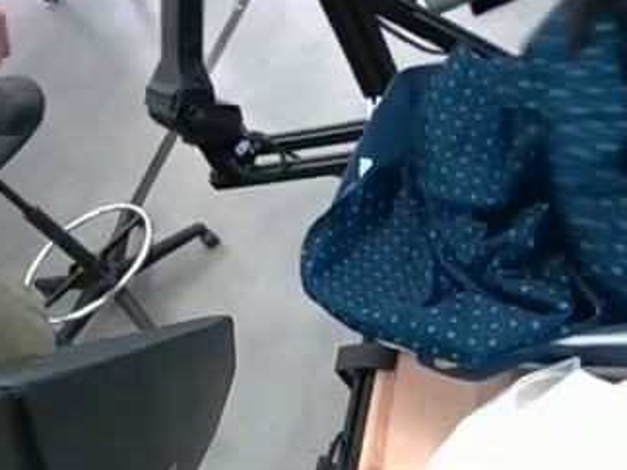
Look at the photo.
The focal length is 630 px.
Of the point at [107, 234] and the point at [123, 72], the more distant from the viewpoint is the point at [123, 72].
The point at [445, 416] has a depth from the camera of 53 cm.
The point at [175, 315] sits 207 cm from the camera.
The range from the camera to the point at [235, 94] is 276 cm.
